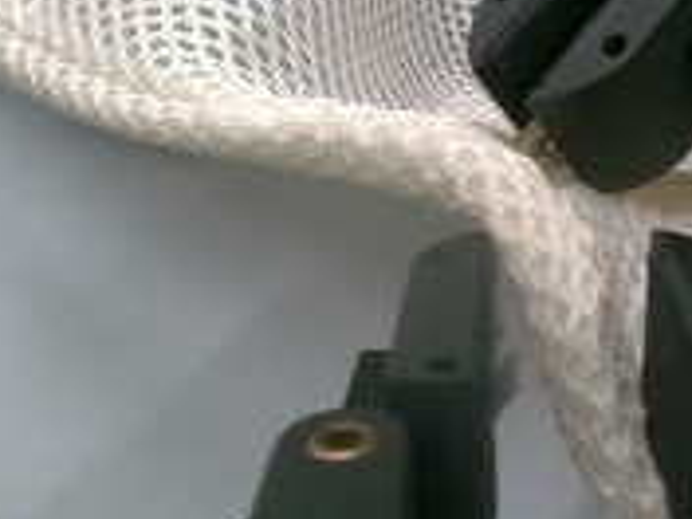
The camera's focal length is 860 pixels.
Operator: distance camera the surface at (332,37)
(in millimetres)
Robot: 206 mm
Operator: Of the surface at (458,465) and the surface at (57,288), which has the smaller depth?
Robot: the surface at (458,465)
Operator: quick check: the surface at (371,60) or the surface at (552,241) closer to cam?
Robot: the surface at (552,241)
